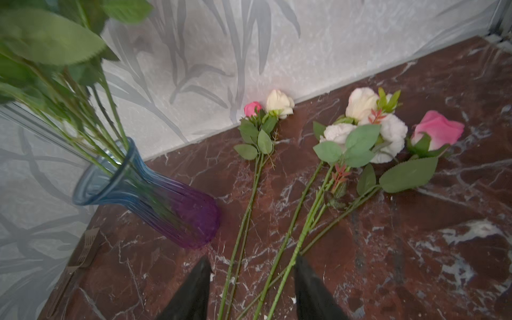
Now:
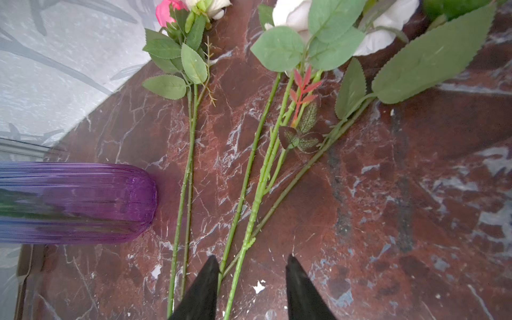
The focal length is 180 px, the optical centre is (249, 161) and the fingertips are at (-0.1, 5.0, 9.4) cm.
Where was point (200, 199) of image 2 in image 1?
[255, 229]
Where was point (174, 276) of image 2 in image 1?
[227, 284]
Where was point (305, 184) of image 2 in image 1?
[335, 231]
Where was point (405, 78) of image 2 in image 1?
[397, 181]
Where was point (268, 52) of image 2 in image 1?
[322, 152]
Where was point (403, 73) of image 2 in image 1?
[396, 178]
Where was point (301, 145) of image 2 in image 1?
[335, 205]
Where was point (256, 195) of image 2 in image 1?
[304, 230]
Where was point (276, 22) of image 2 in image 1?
[327, 137]
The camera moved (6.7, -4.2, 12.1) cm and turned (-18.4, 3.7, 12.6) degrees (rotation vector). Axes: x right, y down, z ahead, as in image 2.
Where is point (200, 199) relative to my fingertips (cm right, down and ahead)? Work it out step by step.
In image 1: (255, 229)
Lens distortion: small
Corrected for the turn = (255, 229) rotated by (18.4, -3.7, -12.6) degrees = (251, 167)
Disparity in x = 251 - 200 = 51 px
Pixels from centre = 251 - 249 = 2 px
Depth = (focal length * move right - pixels from centre * move ahead) / disparity = (180 * 6.7 - 2 * 12.1) / 51 = (1206 - 24.2) / 51 = 1181.8 / 51 = 23.2 cm
Right of the camera: about -6.3 cm
Down from the camera: about 4.7 cm
Offset = (right, down, depth) - fingertips = (-6.3, 4.7, 23.2) - (-0.1, 5.0, 9.4) = (-6.2, -0.3, 13.8) cm
If I closed now, would that point be between the fingertips? no
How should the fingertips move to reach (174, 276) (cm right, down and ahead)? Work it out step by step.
In image 1: (227, 284)
Lens distortion: small
Corrected for the turn = (227, 284) rotated by (18.4, -3.7, -12.6) degrees = (237, 216)
Disparity in x = 237 - 174 = 63 px
Pixels from centre = 237 - 249 = -12 px
Depth = (focal length * move right - pixels from centre * move ahead) / disparity = (180 * 6.7 - (-12) * 12.1) / 63 = (1206 - (-145.2)) / 63 = 1351.2 / 63 = 21.4 cm
Right of the camera: about -8.8 cm
Down from the camera: about 12.8 cm
Offset = (right, down, depth) - fingertips = (-8.8, 12.8, 21.4) - (-0.1, 5.0, 9.4) = (-8.7, 7.8, 12.0) cm
If I closed now, would that point be between the fingertips? no
